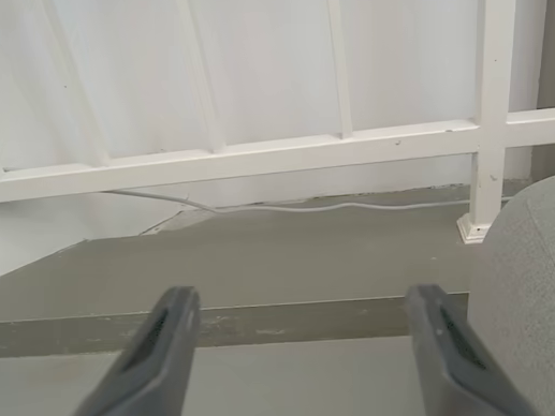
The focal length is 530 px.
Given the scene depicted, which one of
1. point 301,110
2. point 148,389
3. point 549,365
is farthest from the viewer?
point 301,110

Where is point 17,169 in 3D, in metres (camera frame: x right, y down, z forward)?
(-0.429, -0.062, 0.885)

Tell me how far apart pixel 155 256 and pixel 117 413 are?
2.893ft

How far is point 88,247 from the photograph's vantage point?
3.336 feet

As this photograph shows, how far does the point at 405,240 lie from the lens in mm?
843

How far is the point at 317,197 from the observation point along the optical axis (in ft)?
3.443

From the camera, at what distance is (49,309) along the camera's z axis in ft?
2.760

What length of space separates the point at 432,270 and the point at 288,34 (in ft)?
1.594

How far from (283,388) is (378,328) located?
0.162 meters

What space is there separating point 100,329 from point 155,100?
18.00 inches

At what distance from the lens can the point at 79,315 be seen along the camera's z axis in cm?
81.1

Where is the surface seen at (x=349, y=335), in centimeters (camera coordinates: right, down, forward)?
(10.6, 18.7, 75.8)

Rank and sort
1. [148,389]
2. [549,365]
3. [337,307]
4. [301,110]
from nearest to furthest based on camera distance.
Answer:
[148,389] → [549,365] → [337,307] → [301,110]

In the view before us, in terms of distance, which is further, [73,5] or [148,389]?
[73,5]

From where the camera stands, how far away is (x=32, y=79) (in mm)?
914

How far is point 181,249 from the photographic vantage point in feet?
3.104

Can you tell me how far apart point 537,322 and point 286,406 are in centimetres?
41.0

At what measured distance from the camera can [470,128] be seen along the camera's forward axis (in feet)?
2.425

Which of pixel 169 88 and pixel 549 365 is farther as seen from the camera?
pixel 169 88

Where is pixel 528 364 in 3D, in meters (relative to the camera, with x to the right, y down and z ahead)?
(0.162, 0.100, 0.328)

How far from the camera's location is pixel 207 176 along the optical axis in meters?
0.813

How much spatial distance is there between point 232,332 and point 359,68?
1.709 feet

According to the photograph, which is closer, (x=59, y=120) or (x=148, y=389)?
(x=148, y=389)
